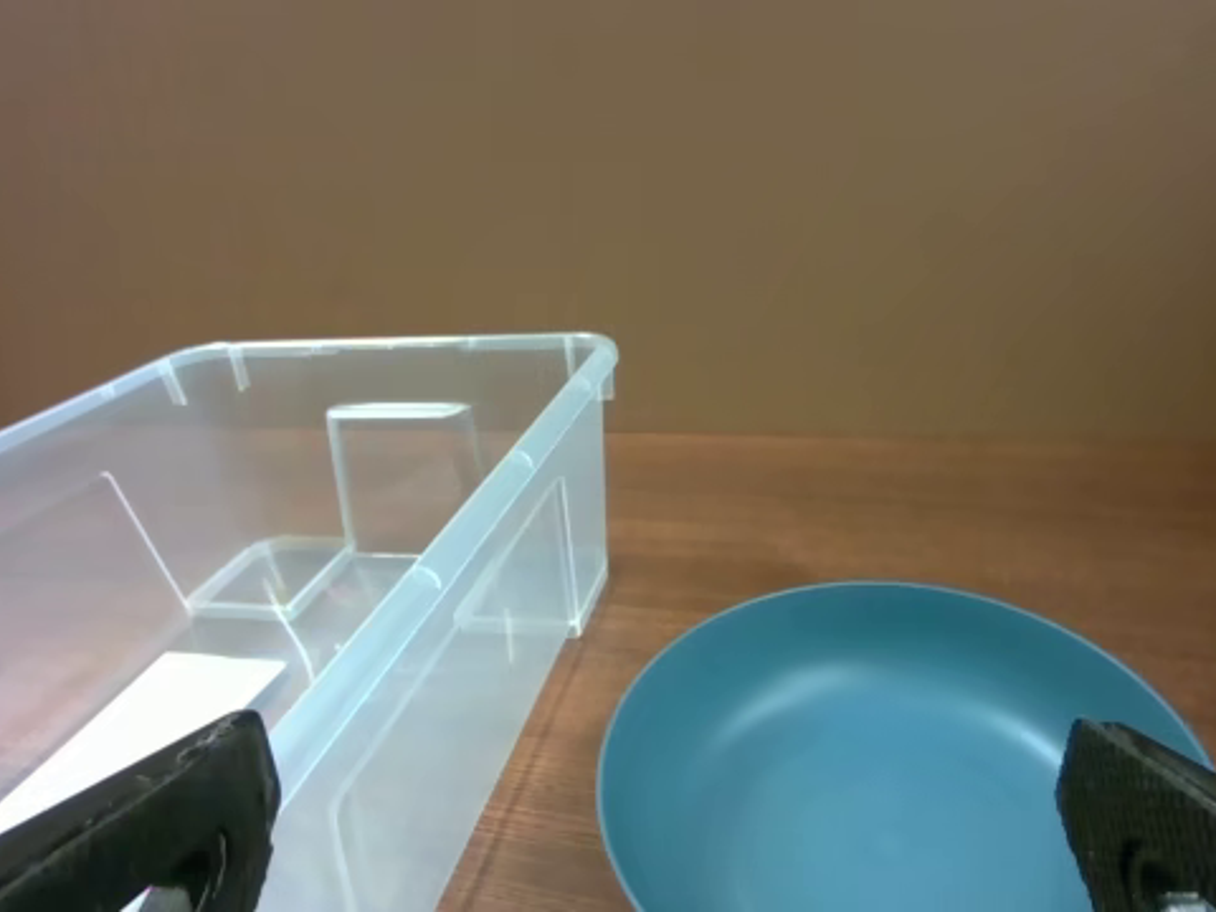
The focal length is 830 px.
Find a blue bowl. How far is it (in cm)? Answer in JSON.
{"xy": [839, 730], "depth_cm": 35.0}
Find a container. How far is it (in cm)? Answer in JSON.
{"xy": [300, 515], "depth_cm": 52.0}
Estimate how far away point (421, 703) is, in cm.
24.6
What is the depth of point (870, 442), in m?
0.611
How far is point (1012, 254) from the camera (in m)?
0.540
